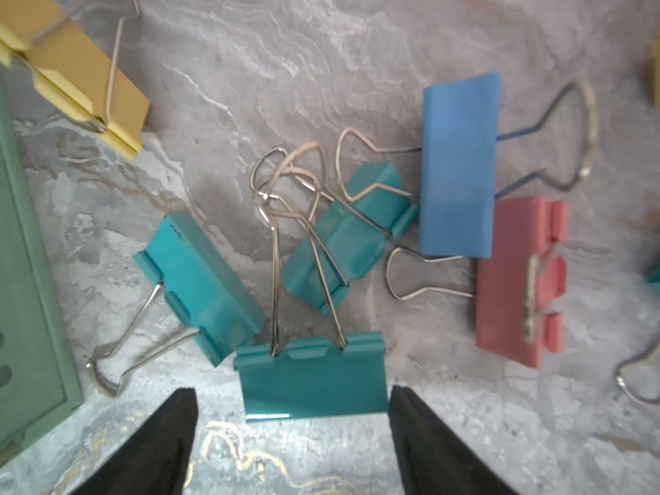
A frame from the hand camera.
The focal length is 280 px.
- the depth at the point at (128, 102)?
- Looking through the camera, the point at (128, 102) is about 0.092 m away.
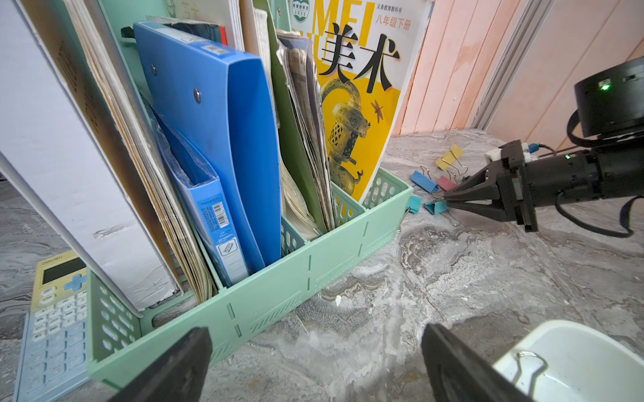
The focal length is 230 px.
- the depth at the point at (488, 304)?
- Looking through the camera, the point at (488, 304) is about 0.272 m away.
